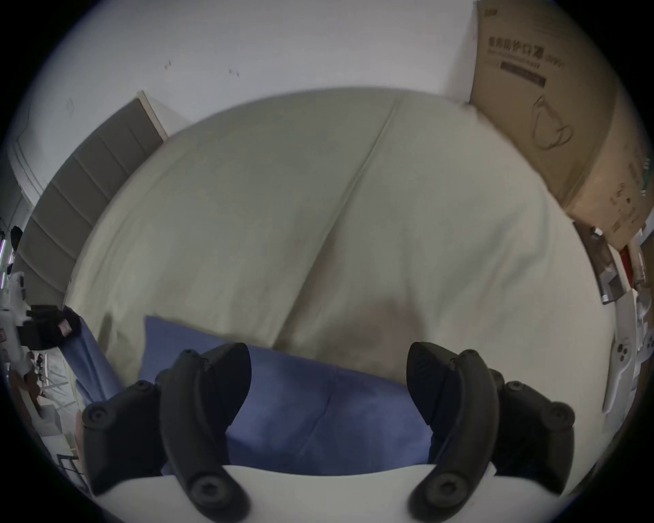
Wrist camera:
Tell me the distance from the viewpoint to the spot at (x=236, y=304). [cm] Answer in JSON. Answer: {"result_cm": 14.4}
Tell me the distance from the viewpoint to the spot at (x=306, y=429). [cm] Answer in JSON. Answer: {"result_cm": 9.0}
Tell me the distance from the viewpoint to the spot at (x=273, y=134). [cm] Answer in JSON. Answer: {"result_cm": 30.6}
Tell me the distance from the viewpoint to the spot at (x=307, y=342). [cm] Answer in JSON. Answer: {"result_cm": 12.3}
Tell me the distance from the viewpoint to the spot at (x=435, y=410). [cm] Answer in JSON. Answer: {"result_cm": 6.1}
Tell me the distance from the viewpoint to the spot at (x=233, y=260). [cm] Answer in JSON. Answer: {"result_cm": 16.7}
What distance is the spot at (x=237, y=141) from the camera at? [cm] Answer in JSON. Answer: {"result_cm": 32.3}
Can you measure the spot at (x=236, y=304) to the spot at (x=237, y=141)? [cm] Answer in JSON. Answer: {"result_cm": 35.4}
